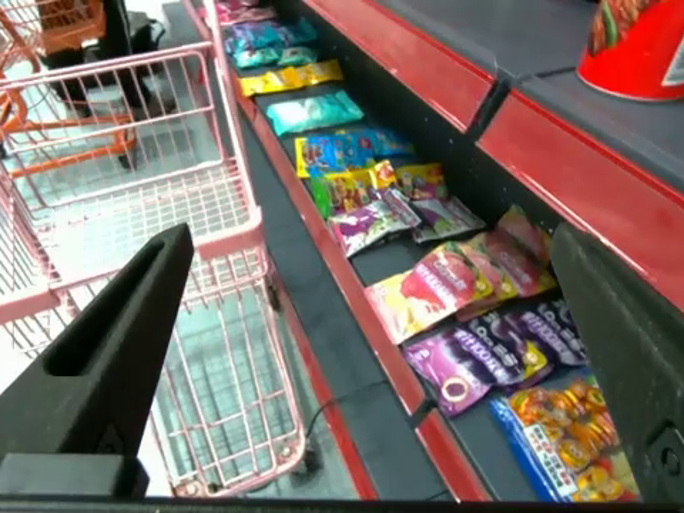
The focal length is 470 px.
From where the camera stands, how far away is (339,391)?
1041 mm

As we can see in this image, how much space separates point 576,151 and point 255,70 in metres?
1.198

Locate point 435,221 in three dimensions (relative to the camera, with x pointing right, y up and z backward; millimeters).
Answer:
(164, 60, -828)

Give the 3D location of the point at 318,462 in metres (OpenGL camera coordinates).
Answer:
(-0.051, -0.457, -1.038)

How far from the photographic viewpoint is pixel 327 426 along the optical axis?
1.084 metres

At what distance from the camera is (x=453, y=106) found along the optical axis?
341mm

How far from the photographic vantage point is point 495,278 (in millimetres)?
695

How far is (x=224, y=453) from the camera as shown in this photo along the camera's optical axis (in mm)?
1035

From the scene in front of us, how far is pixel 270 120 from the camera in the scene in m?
1.083

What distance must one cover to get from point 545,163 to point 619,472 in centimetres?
39.4

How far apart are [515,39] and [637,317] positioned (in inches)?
12.93

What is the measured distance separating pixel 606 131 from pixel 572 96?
0.043 metres

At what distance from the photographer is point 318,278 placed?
49.24 inches

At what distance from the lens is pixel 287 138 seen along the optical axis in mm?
1029

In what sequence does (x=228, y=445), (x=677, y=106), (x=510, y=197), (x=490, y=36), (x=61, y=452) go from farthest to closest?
(x=228, y=445) → (x=510, y=197) → (x=490, y=36) → (x=677, y=106) → (x=61, y=452)

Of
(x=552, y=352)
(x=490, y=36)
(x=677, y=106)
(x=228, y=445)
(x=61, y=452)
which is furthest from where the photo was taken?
(x=228, y=445)

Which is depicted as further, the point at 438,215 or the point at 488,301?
the point at 438,215

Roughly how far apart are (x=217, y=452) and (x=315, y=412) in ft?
0.769

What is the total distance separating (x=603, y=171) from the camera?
0.245 meters

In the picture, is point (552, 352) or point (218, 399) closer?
point (552, 352)

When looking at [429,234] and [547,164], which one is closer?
[547,164]

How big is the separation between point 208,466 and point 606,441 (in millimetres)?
790

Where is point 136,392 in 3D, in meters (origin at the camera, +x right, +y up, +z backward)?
(-0.040, -0.027, -0.091)
